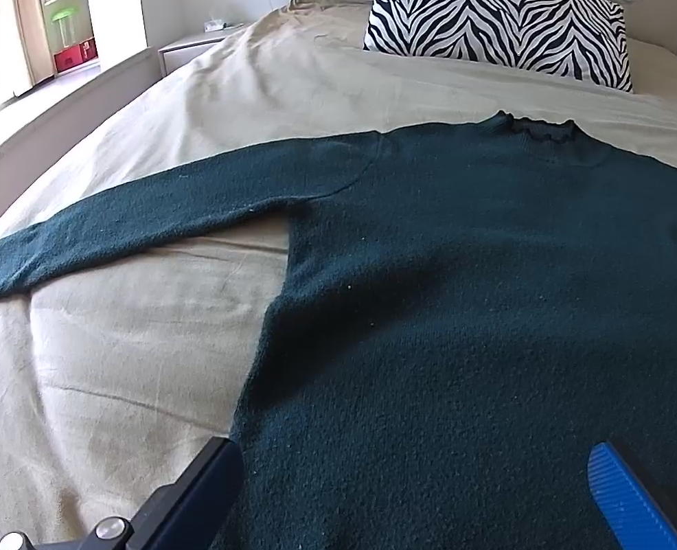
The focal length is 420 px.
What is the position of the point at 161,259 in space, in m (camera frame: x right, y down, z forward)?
(-0.137, -0.014, 0.304)

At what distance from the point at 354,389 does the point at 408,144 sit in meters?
0.292

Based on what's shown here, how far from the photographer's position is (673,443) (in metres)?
0.162

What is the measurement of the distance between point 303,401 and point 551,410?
0.131 meters

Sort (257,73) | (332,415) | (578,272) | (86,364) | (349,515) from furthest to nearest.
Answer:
(257,73)
(578,272)
(86,364)
(332,415)
(349,515)

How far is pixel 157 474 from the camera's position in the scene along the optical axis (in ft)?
0.606

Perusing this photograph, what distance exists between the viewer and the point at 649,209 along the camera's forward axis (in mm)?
330

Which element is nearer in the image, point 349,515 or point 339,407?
point 349,515

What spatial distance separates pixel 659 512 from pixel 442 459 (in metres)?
0.132

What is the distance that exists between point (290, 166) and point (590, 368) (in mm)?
300

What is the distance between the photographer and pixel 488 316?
0.800 ft

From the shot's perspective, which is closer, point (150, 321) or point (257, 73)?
point (150, 321)

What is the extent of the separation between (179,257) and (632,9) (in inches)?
83.23

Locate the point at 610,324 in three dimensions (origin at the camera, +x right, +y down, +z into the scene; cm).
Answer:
(17.5, 3.0, 23.0)

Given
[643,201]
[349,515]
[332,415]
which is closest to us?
[349,515]

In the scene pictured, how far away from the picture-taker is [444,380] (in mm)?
212

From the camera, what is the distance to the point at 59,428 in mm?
203

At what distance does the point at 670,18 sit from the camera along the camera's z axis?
1.261m

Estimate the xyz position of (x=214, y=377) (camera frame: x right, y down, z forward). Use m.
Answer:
(-0.072, 0.056, 0.227)

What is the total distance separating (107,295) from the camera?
28.1 cm

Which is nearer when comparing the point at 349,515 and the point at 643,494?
the point at 643,494

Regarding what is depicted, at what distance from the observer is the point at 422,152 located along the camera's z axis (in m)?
0.409

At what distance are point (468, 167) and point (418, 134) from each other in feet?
0.267
